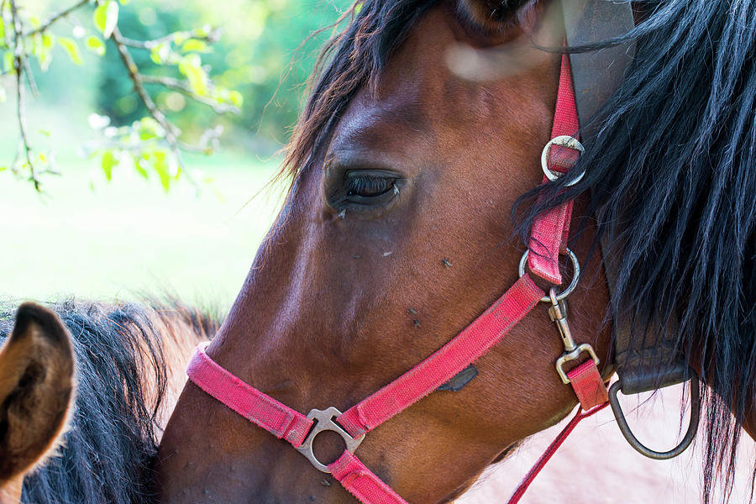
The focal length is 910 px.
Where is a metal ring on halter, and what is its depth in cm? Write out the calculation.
Pixel: (640, 444)
Endpoints: (616, 422), (697, 424)
Size in pixels = √((697 - 616)² + (424 - 422)²) = 81 px
Physical size ≈ 7.1 cm
Depth = focal length × physical size / size in pixels = 910 × 7.1 / 81 = 79.8 cm
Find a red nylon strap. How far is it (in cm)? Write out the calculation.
Pixel: (561, 162)
Endpoints: (544, 278), (566, 55)
Size in pixels = √((566 - 544)² + (278 - 55)²) = 224 px
Physical size ≈ 19.4 cm
Depth = focal length × physical size / size in pixels = 910 × 19.4 / 224 = 78.8 cm
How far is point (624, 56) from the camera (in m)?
0.78
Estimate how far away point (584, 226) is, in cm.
79.0
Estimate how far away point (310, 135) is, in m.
0.86
